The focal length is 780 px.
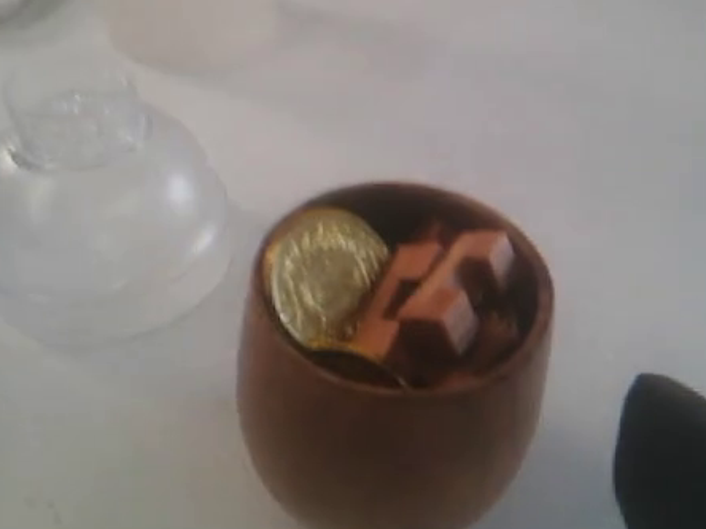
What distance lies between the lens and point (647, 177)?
319 millimetres

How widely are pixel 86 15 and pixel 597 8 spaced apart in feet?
0.891

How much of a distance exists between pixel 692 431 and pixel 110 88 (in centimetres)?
31.0

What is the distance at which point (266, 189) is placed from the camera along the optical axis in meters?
0.308

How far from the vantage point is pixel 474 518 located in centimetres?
18.8

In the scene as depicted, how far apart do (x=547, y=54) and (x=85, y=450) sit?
0.283 meters

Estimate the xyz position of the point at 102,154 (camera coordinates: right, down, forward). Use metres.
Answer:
(-0.080, -0.035, 0.245)

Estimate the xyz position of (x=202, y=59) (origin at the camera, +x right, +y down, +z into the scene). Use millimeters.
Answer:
(-72, -98, 369)

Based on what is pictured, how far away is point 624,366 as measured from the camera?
25.0cm

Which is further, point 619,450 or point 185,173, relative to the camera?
point 185,173

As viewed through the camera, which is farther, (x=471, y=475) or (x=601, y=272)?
(x=601, y=272)

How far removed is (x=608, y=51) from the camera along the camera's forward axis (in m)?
0.389

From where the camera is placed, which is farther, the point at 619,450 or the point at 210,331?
the point at 210,331

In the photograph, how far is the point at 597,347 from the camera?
0.255 metres

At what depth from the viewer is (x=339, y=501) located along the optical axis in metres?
0.173

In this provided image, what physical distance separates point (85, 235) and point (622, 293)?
0.585ft

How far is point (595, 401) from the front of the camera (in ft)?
0.790
